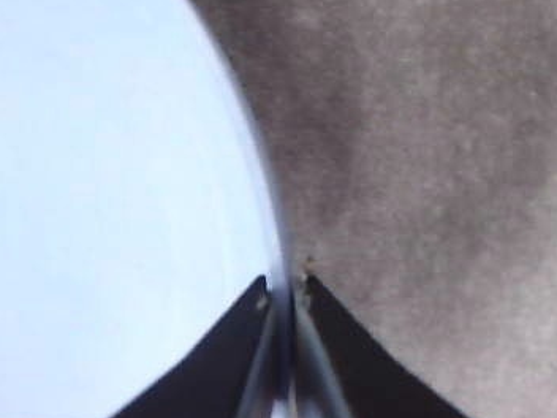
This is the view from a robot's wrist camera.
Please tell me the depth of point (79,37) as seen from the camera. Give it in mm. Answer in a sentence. From where the picture was taken, point (79,37) is about 164 mm away.
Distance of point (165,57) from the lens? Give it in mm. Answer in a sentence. Relative to the camera, point (165,57) sits at a depth of 153 mm.
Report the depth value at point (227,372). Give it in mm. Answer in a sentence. The estimated depth of point (227,372) from the camera is 94 mm.
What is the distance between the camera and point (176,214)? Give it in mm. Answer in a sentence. Point (176,214) has a depth from the camera of 162 mm.
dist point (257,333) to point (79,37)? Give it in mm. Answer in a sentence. Point (79,37) lies at a distance from point (257,333) of about 93 mm.
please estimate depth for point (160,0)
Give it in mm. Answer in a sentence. The estimated depth of point (160,0) from the camera is 148 mm.
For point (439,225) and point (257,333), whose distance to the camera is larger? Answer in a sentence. Of point (439,225) and point (257,333), the one farther from the camera is point (439,225).
